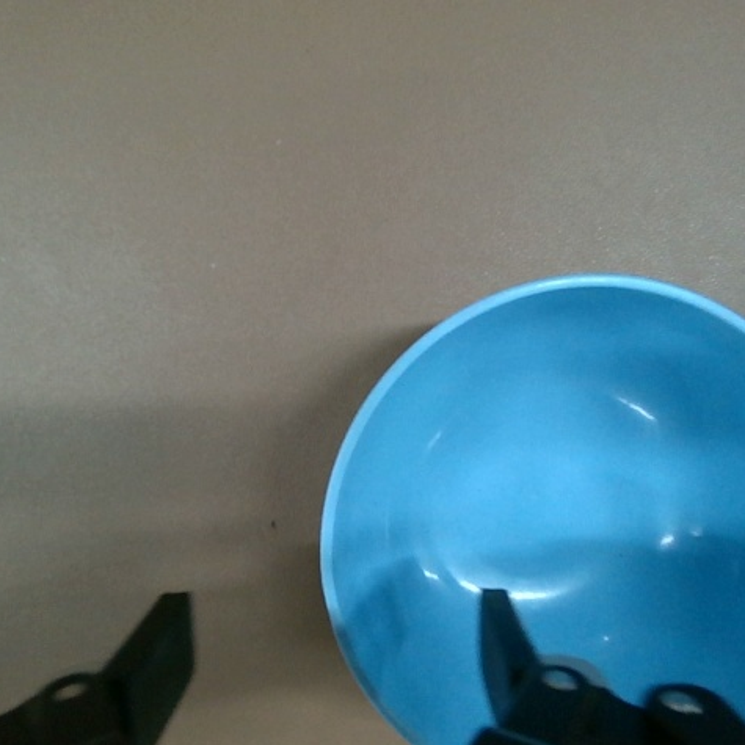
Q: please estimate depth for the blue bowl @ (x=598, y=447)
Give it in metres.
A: 0.195m
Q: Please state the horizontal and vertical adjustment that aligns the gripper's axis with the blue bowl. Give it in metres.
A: Right 0.082m; up 0.039m
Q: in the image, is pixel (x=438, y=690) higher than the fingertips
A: No
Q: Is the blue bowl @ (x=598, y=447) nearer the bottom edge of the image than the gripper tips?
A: No
